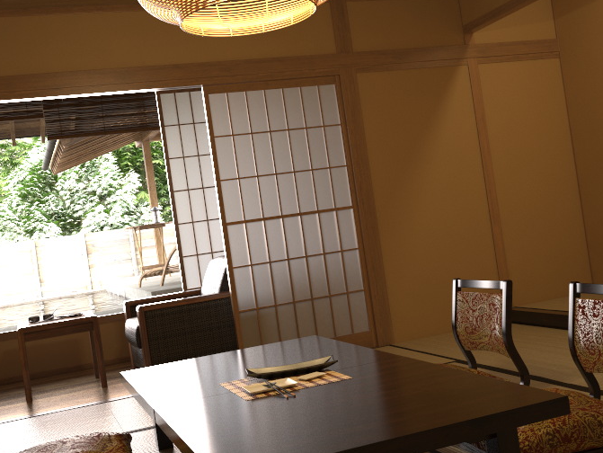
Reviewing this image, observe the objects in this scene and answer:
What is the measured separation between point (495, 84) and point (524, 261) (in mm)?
1351

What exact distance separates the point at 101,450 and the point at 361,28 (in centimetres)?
364

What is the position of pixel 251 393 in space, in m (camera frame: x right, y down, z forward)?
(-0.18, 0.58, 2.78)

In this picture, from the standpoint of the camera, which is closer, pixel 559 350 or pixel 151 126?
pixel 559 350

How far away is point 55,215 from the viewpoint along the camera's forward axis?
16637 mm

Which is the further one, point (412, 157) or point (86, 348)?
point (86, 348)

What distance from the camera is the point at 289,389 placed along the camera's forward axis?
2809 mm

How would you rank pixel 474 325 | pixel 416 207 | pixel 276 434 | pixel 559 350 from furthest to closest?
pixel 416 207
pixel 559 350
pixel 474 325
pixel 276 434

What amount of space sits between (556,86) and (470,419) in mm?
4675

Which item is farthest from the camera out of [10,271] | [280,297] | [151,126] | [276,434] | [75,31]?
[10,271]

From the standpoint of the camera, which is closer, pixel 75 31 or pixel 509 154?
pixel 75 31

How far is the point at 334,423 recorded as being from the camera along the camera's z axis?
7.42ft

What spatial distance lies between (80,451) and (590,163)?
446 centimetres

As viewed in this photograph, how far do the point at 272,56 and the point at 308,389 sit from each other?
3.20 meters

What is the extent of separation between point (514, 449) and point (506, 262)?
385 cm

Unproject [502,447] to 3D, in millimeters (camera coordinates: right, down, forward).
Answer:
(567, 621, 2265)

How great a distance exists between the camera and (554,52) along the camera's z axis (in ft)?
20.4

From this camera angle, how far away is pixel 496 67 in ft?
19.9

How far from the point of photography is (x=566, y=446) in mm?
2674

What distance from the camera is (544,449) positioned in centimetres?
263

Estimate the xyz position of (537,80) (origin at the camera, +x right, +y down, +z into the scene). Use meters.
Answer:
(1.83, -1.13, 6.17)

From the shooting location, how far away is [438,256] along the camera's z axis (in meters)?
5.82

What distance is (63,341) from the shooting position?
652cm
